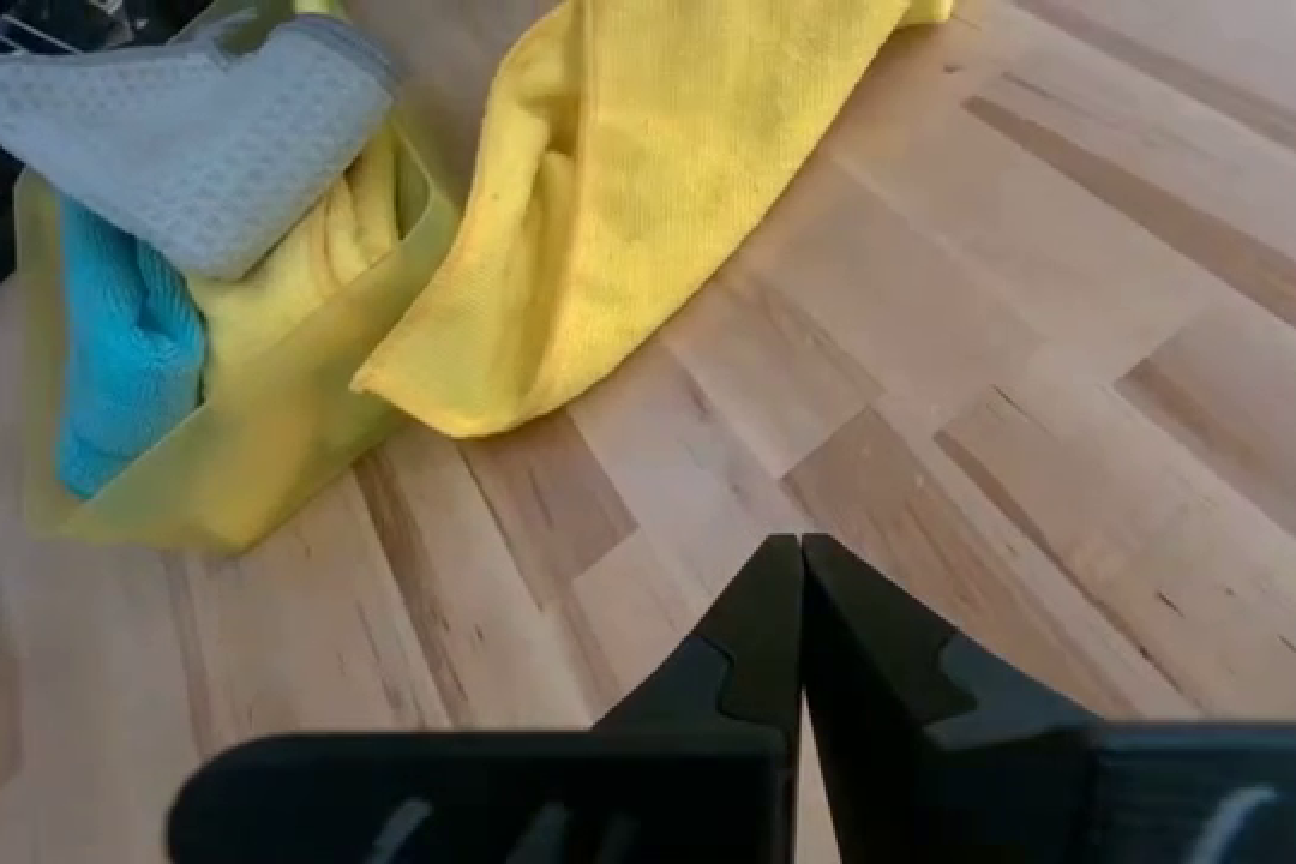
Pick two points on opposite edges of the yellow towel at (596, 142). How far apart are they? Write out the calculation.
Actual span ~ 11.0 cm
Edge pixels: (505, 60), (722, 257)
Span in the image = sqrt((722 - 505)**2 + (257 - 60)**2) = 293 px
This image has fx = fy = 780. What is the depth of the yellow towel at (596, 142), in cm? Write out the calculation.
Depth = focal length * actual span / span in the image = 780 * 11.0 / 293 = 29.3 cm
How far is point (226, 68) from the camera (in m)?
0.282
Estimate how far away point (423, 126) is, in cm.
40.5
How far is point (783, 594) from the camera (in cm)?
8.5
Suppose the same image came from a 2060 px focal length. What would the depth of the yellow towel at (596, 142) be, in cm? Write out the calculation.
Depth = focal length * actual span / span in the image = 2060 * 11.0 / 293 = 77.3 cm
